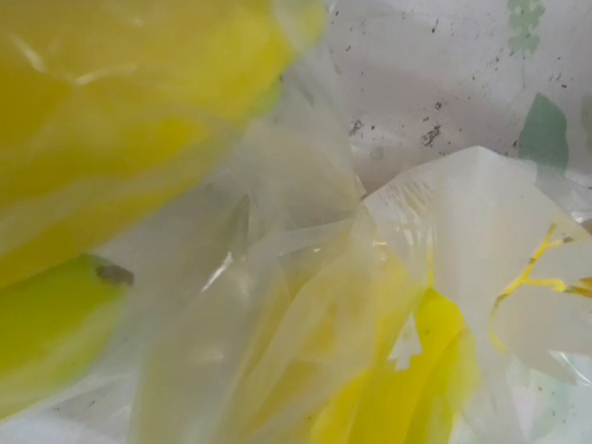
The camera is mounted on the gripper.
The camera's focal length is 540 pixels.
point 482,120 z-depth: 8.3 inches
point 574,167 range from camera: 9.4 inches
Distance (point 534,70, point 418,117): 2.4 inches
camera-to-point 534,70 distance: 8.4 inches
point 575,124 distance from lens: 9.1 inches
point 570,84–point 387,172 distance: 3.9 inches
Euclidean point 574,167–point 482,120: 2.6 inches
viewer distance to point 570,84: 8.8 inches
